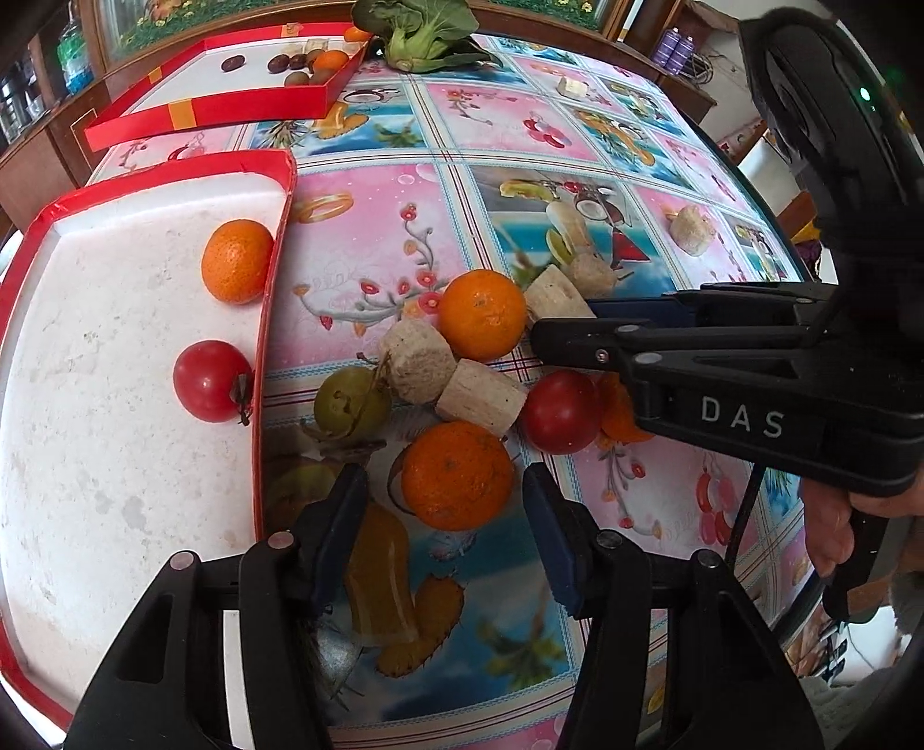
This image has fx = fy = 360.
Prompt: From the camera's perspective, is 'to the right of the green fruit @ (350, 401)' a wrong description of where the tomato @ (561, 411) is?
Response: no

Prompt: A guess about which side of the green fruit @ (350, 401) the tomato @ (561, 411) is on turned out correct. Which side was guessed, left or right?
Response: right

